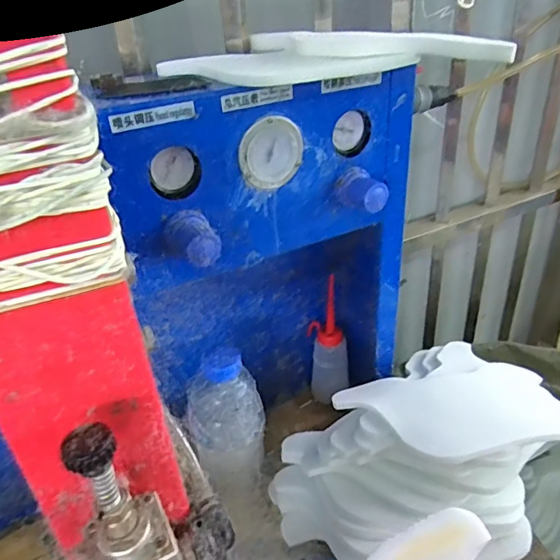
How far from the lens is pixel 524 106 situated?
0.786 metres

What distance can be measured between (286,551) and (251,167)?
38.7 centimetres

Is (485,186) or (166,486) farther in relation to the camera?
(485,186)

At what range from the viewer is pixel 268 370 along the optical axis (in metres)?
0.657

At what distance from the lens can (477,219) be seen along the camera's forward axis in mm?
793

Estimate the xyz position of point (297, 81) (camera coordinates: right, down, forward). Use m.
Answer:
(0.014, -0.156, 0.394)

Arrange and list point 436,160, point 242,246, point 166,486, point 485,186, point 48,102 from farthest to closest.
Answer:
1. point 485,186
2. point 436,160
3. point 242,246
4. point 166,486
5. point 48,102

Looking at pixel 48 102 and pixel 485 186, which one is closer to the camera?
pixel 48 102

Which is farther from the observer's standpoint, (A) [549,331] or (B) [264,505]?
(A) [549,331]

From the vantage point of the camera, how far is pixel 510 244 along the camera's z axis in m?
0.867

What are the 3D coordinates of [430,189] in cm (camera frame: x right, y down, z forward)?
(21.7, -13.1, 72.4)

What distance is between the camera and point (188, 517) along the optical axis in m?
0.251

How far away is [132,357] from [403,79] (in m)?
0.360

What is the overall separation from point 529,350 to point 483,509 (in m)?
0.290

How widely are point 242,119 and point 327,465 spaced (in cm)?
33.9

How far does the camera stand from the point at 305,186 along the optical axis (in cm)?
44.0

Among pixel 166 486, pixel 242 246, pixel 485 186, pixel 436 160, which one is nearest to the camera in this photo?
pixel 166 486

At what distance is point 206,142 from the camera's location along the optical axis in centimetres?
37.9

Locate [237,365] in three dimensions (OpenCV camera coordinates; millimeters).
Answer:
(-44, 90, 526)

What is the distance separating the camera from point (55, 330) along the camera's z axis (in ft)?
0.586

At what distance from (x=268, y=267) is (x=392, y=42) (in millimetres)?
277

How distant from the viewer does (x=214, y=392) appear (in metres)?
0.531

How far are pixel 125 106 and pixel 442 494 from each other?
1.410 ft
